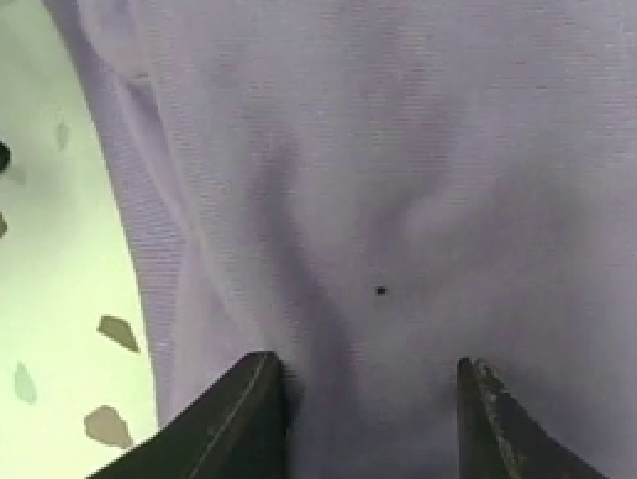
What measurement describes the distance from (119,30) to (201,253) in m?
0.041

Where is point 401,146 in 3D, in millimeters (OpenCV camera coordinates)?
(13, -15, 150)

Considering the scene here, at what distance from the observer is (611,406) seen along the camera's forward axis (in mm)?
150

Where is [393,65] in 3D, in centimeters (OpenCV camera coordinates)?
(1.2, -2.7, 14.8)

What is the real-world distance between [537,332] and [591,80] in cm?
4.1

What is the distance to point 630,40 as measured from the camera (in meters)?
0.138

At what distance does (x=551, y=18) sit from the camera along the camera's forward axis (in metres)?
0.141

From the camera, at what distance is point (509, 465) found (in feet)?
0.316

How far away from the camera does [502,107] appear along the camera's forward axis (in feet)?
0.477

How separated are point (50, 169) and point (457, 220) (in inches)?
3.51

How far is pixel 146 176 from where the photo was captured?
189 mm

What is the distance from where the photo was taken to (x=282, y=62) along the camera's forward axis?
0.152m

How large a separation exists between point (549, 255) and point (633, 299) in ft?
0.048

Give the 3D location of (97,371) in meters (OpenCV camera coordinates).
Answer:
(-0.044, 0.027, 0.201)

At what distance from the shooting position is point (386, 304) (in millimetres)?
157

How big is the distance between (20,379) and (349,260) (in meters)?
0.087

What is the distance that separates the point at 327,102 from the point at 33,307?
87mm

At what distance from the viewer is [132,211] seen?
0.192m
